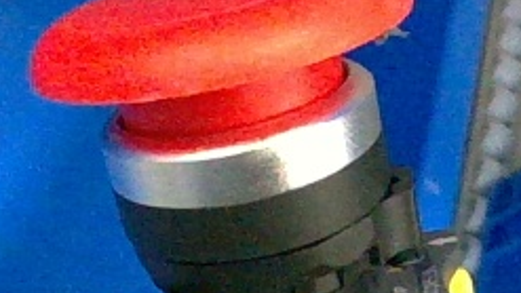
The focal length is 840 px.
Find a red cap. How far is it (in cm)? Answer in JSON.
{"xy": [209, 51], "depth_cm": 7.1}
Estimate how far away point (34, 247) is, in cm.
41.2
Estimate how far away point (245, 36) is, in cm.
7.1
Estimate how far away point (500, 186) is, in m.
0.56
